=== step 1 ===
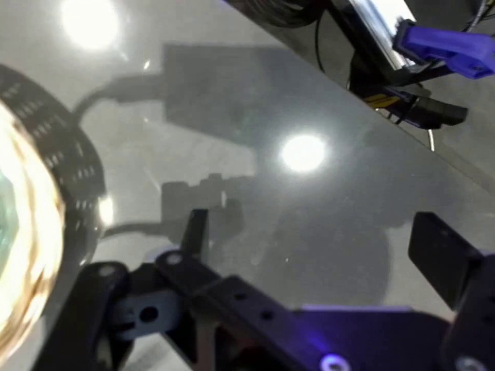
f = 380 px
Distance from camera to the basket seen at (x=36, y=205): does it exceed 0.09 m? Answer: Yes
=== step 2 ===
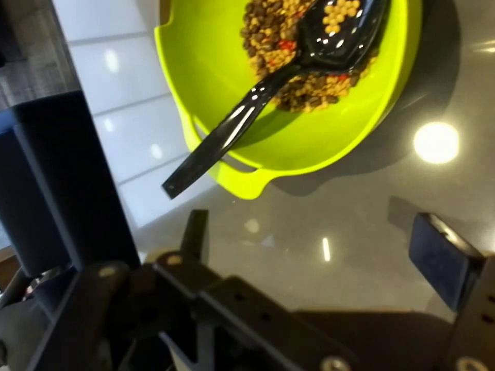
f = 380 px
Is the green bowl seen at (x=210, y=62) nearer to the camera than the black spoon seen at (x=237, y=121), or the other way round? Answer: black spoon
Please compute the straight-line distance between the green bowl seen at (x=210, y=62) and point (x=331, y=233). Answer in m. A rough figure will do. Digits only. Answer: 0.20
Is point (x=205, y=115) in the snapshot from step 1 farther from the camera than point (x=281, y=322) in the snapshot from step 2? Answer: Yes
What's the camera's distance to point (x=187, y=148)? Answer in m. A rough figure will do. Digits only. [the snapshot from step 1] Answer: 0.23
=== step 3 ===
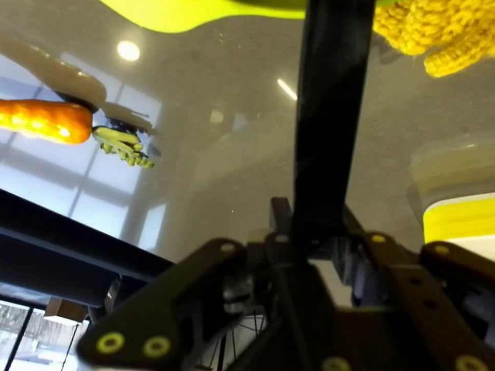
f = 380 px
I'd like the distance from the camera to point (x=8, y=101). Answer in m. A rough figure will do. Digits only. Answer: 0.33
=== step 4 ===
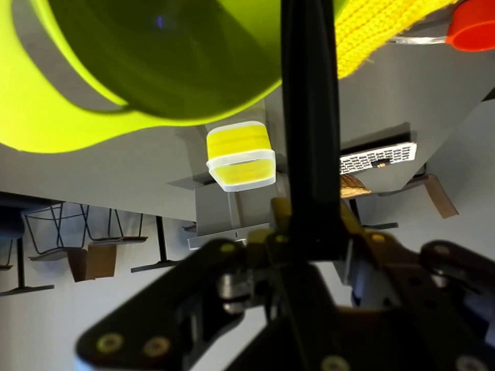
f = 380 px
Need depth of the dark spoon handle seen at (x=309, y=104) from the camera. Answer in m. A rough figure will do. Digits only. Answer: 0.12
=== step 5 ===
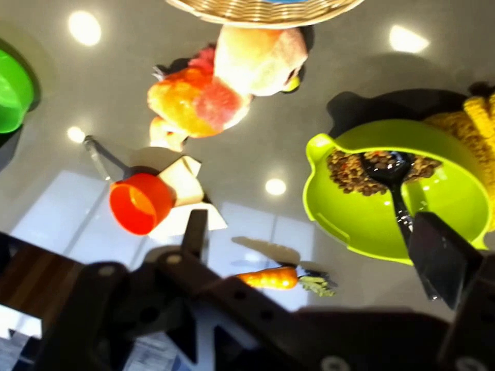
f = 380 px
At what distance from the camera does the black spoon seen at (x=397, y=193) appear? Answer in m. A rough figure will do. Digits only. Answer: 0.44
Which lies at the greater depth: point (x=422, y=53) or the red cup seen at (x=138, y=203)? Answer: red cup seen at (x=138, y=203)
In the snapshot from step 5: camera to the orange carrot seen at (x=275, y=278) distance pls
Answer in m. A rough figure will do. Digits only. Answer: 0.65
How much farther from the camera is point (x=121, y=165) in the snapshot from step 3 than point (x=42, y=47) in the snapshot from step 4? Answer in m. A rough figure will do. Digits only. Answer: 0.11
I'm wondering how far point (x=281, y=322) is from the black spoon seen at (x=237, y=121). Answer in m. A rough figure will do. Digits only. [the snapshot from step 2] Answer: 0.21
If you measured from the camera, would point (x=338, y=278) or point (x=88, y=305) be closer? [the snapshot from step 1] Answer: point (x=88, y=305)
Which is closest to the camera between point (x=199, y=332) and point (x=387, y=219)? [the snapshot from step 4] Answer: point (x=199, y=332)
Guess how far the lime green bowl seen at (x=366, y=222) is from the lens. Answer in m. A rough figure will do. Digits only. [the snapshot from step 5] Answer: 0.49
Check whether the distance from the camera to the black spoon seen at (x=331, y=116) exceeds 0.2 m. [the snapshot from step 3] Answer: No
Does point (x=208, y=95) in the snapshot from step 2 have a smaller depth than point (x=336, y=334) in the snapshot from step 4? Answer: No
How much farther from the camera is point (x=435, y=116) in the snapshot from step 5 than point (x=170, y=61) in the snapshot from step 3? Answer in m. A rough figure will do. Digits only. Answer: 0.10
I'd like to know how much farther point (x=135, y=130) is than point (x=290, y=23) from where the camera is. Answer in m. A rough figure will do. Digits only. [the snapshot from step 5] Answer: 0.18
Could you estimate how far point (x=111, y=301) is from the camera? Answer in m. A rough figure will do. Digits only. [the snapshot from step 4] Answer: 3.37
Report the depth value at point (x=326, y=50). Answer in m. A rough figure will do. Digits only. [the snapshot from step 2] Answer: 0.28
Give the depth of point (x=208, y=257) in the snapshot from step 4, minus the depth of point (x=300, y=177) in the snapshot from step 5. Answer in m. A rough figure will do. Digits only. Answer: -0.41
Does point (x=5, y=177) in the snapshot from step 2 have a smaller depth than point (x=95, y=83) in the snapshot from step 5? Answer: No
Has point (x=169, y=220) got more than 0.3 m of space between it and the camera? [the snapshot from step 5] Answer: Yes
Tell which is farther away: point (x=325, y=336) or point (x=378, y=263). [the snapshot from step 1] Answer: point (x=378, y=263)
